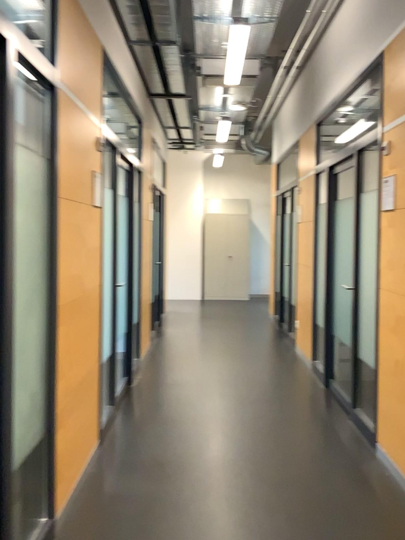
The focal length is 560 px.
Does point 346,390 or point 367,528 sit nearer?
point 367,528

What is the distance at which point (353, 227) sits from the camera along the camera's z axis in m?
4.29

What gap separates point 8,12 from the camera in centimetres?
276

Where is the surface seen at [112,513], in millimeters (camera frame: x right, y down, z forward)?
(-450, 1217, 2852)

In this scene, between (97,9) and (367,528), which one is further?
(97,9)

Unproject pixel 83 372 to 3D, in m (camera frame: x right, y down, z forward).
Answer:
(-0.68, 0.59, 3.22)

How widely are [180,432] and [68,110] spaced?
2349 mm

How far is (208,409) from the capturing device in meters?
4.52

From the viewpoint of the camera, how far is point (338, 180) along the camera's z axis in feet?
15.4

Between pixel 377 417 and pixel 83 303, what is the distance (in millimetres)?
1845

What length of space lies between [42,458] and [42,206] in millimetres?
1147

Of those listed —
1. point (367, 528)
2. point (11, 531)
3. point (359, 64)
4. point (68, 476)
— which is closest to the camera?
point (11, 531)

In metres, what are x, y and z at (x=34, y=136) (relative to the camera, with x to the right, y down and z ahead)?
(-0.72, -0.57, 2.38)

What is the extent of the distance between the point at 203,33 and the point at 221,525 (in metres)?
3.97

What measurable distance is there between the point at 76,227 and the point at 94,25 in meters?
1.18

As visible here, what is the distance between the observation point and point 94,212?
3.39 m

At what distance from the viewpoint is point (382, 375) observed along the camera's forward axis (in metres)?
3.24

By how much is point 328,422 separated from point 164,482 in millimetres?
1551

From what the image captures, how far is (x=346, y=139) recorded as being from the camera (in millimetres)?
4212

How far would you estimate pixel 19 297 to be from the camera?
2335 mm

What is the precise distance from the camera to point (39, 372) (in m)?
2.49

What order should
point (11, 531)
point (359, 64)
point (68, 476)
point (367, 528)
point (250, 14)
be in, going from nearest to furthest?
point (11, 531), point (367, 528), point (68, 476), point (359, 64), point (250, 14)

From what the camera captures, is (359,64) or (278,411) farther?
(278,411)
